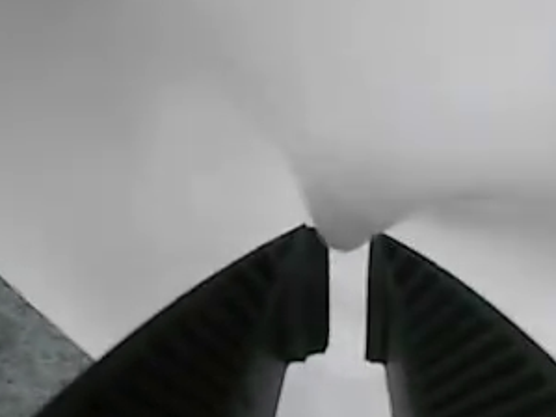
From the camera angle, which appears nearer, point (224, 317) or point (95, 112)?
point (224, 317)

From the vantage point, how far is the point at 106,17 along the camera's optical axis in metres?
0.143

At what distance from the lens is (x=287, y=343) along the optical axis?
12.0 cm

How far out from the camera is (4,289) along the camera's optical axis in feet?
0.621

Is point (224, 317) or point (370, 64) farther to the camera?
point (370, 64)

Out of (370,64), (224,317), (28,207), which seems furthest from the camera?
(28,207)

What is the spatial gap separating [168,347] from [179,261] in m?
0.076

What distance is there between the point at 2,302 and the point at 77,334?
0.018m

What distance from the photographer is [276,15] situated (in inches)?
5.40

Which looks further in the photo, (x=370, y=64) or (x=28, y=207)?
(x=28, y=207)

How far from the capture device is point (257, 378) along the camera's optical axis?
10.6 centimetres

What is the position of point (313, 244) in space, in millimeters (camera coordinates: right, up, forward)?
(5, -5, 129)

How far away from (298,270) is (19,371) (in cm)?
11.0

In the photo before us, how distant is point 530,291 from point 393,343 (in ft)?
0.225

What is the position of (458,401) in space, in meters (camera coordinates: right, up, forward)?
(0.020, -0.021, 0.096)

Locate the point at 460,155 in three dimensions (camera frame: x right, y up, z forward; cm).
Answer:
(3.3, 0.9, 15.1)

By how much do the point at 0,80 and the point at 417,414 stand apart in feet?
0.325

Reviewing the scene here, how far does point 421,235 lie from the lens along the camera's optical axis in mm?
165

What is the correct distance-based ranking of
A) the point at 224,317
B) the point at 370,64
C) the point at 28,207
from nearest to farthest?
the point at 224,317 < the point at 370,64 < the point at 28,207

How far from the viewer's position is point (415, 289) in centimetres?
11.9

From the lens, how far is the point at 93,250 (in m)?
0.181

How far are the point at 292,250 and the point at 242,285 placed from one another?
0.011m

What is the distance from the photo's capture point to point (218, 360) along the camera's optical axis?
104mm
